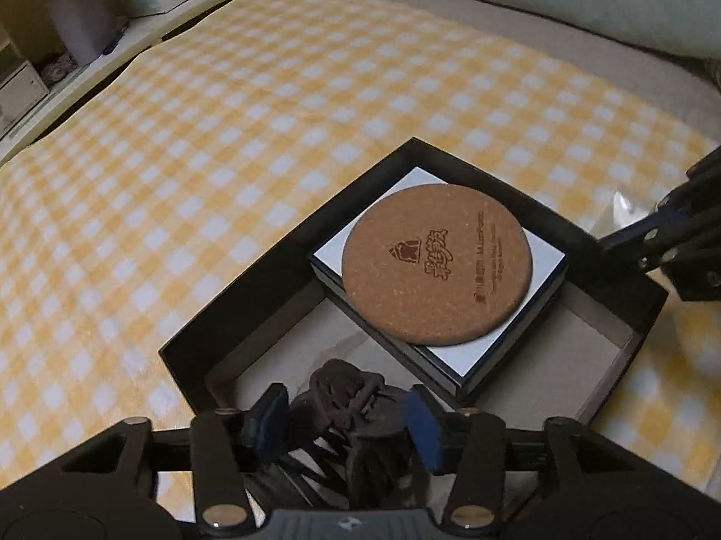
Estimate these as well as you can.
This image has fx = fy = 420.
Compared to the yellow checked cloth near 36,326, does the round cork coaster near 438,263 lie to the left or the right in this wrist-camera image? right
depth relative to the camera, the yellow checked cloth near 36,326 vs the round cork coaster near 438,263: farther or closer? farther
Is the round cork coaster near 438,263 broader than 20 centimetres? no
